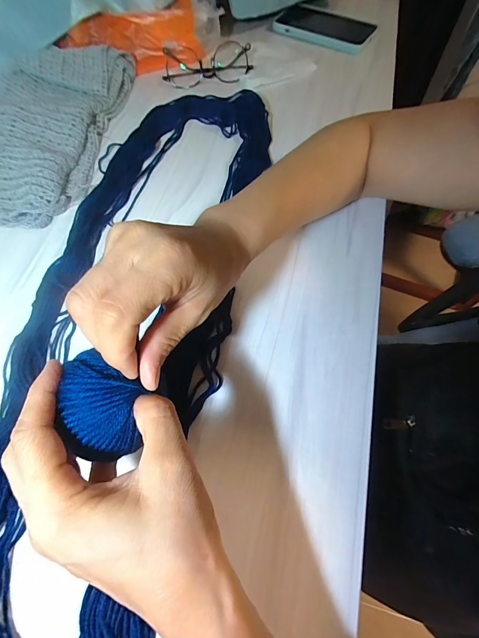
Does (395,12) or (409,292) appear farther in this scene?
(409,292)

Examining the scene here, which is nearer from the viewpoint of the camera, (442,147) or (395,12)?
(442,147)

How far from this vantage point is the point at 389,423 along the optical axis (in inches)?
14.30

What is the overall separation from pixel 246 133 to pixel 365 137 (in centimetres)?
17.5

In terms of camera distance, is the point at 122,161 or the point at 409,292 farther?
the point at 409,292

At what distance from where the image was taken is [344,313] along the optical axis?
28.3 cm

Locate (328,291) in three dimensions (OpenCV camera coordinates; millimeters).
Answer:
(88, -27, 294)

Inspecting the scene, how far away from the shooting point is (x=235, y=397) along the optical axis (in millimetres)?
248

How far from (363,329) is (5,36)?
60.7cm

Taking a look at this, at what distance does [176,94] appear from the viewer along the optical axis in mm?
468

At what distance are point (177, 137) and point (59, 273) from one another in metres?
0.25

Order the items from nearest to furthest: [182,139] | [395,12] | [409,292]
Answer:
[182,139] < [395,12] < [409,292]

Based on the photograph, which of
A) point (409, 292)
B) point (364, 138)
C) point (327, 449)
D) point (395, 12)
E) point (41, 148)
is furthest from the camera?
point (409, 292)

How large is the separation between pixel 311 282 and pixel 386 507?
0.953 ft

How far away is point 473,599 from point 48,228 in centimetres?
64.8

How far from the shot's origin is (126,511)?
0.12m

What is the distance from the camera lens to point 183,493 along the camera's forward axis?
0.422 ft

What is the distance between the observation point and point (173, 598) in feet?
0.38

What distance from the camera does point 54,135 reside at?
36.9 centimetres

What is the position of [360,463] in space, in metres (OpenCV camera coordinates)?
(0.092, 0.110, 0.224)

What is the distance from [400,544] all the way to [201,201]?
486 mm

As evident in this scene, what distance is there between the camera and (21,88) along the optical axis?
0.40 m

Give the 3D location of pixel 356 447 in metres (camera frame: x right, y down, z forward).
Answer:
(0.091, 0.100, 0.229)
